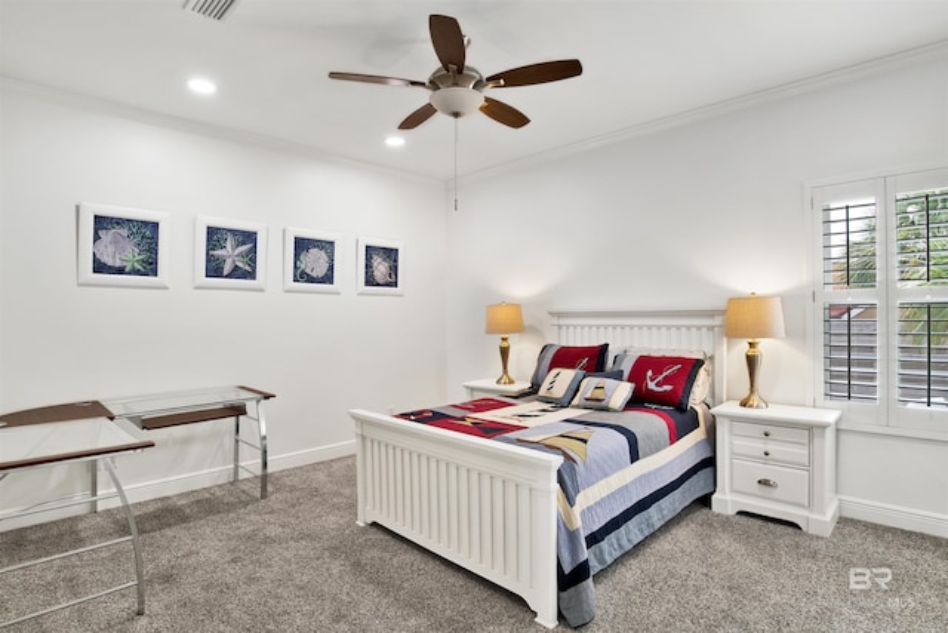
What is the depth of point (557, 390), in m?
3.59
